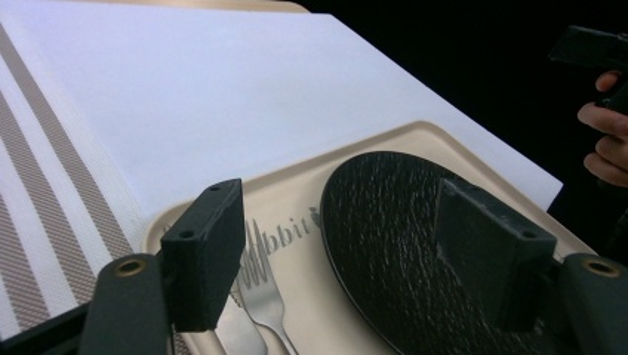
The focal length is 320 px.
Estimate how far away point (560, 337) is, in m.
0.061
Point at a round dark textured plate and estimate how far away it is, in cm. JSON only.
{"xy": [405, 292], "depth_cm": 22.7}
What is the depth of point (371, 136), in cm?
35.1
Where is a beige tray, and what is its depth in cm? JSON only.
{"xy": [328, 329], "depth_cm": 20.2}
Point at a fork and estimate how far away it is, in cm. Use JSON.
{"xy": [259, 293], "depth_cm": 20.2}
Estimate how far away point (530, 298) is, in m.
0.069
